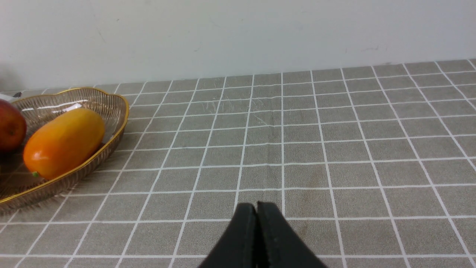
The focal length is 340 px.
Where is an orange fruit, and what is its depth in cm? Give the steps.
Location: (63, 141)
Edges: (29, 170), (100, 115)
Apparent size = √((100 − 29)² + (170 − 115)²) = 90 px
Actual size ≈ 10.7 cm
Distance = focal length × actual size ÷ apparent size = 340 × 10.7 ÷ 90 = 40.4 cm
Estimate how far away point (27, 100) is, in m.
0.505
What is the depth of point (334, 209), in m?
0.313
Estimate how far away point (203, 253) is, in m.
0.290
